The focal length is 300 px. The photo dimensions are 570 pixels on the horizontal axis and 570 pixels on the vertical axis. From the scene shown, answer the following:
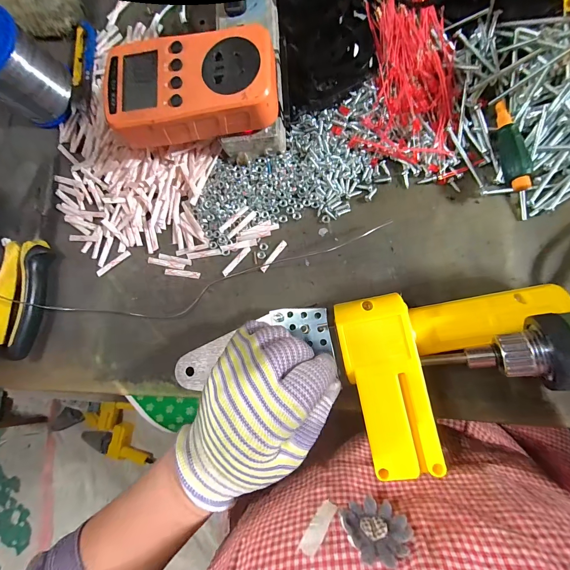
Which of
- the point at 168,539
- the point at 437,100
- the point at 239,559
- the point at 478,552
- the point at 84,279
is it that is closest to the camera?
the point at 478,552

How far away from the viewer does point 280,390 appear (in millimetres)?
164

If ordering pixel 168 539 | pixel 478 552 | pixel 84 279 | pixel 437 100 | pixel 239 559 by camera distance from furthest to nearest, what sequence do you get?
1. pixel 84 279
2. pixel 437 100
3. pixel 168 539
4. pixel 239 559
5. pixel 478 552

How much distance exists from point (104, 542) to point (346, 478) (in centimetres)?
16.8

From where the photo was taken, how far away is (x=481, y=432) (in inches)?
11.53

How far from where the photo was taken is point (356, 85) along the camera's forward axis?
0.794ft

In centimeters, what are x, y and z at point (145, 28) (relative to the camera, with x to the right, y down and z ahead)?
(-13.6, -25.0, 28.8)

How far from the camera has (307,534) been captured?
16.6cm

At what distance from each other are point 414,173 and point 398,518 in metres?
0.24

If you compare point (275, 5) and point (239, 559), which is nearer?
point (239, 559)

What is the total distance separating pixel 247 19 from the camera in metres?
0.24

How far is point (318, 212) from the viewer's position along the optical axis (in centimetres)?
25.6

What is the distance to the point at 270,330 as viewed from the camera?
0.20 meters

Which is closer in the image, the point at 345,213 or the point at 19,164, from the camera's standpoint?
the point at 345,213

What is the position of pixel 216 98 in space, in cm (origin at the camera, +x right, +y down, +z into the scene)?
(-4.8, -13.0, 20.6)

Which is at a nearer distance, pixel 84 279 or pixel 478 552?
pixel 478 552

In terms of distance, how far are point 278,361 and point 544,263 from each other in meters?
0.22

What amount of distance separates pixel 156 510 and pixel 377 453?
6.07 inches

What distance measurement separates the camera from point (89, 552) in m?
0.20

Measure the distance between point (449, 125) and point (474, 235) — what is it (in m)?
0.09

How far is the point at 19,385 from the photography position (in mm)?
276

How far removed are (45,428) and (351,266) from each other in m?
1.33

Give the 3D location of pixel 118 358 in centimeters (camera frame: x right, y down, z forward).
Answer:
(-15.0, 6.6, 26.5)
